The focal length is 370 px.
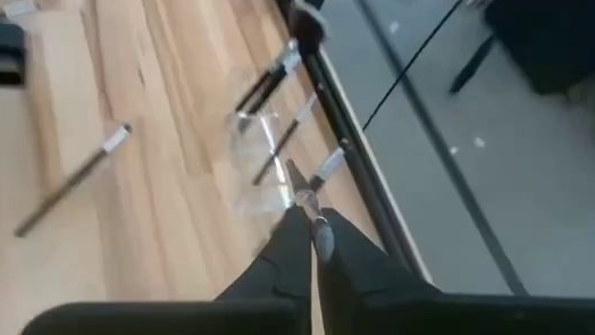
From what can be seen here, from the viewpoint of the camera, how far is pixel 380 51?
6.098 feet

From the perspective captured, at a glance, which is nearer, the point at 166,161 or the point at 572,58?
the point at 166,161

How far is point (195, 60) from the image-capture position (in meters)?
0.427

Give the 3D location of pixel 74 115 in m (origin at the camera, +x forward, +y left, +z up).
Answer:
(0.353, 0.224, 0.052)

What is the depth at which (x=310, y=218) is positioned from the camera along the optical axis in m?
0.098

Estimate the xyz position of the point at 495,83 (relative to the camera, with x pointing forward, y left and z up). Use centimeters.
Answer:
(199.0, -104.1, 44.4)

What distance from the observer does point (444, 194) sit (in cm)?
159.0

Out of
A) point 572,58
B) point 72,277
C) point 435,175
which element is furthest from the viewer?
point 572,58

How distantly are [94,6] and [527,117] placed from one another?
2100 millimetres

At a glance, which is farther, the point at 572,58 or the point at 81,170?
the point at 572,58

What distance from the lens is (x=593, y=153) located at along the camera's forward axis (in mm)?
2009

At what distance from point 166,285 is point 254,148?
0.548 feet

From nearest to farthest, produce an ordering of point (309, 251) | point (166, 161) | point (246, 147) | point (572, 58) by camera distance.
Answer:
point (309, 251) → point (166, 161) → point (246, 147) → point (572, 58)

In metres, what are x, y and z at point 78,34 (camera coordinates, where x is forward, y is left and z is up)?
(0.389, 0.242, 0.147)

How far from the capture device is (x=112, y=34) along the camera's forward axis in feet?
1.323

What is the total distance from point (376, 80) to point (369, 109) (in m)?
0.190

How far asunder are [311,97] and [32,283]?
0.346 m

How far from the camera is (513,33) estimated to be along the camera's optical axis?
77.82 inches

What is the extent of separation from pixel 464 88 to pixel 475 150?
0.357 m

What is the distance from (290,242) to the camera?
0.081m

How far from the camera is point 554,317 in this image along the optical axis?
3.7cm

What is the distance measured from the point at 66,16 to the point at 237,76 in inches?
7.94

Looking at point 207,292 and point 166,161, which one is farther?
point 166,161
